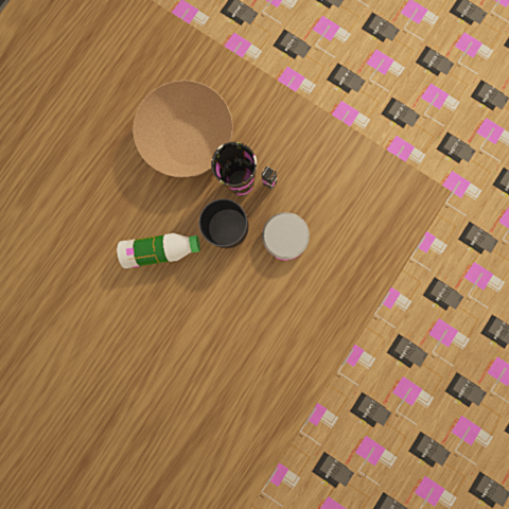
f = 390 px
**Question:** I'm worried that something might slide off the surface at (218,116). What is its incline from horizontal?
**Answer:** 48°

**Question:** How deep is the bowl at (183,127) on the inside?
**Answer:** 55 millimeters

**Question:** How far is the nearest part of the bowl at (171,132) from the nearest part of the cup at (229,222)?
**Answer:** 57 millimeters

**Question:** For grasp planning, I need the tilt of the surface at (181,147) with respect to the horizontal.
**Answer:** 0°

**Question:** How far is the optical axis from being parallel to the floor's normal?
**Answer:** 6°

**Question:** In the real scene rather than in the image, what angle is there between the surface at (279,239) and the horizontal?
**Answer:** 0°

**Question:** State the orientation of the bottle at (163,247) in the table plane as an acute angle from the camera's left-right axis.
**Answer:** 8°

